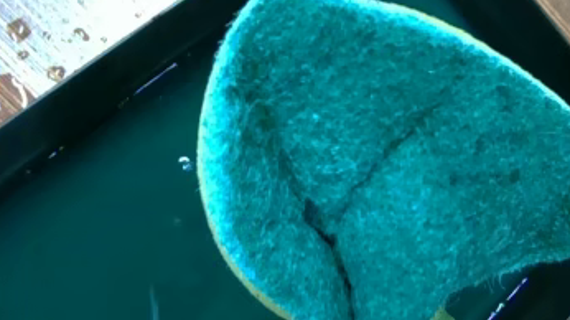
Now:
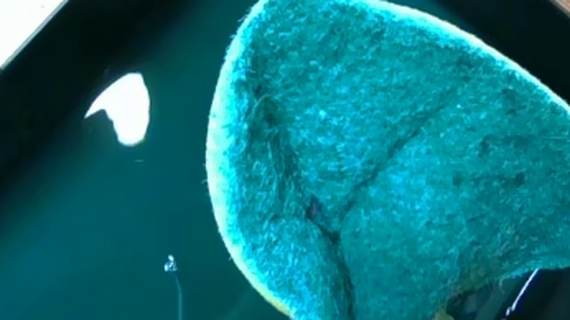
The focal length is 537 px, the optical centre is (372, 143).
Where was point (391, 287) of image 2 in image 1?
moved
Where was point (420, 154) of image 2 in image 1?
moved
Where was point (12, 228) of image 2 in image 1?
[110, 149]
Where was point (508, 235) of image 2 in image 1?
moved
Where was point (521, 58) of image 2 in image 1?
hidden
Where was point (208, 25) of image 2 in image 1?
hidden
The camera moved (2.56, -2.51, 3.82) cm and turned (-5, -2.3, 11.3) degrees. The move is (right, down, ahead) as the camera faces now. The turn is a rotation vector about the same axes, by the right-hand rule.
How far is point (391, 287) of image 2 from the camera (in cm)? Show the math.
Same point in image 1: it moved, so can't triangulate
Depth by eye ≈ 8.5 cm
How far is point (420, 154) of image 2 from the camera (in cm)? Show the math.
Same point in image 1: it moved, so can't triangulate
Depth by eye ≈ 8.6 cm
